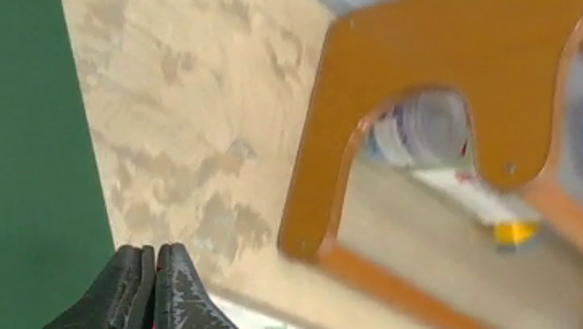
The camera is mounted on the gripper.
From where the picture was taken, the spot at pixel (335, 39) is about 51.7 cm away.
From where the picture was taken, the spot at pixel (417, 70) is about 45.3 cm away.
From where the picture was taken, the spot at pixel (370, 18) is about 50.2 cm away.
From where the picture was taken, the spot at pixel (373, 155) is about 51.2 cm away.
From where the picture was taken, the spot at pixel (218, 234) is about 43.2 cm away.
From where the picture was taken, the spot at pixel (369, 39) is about 49.3 cm away.
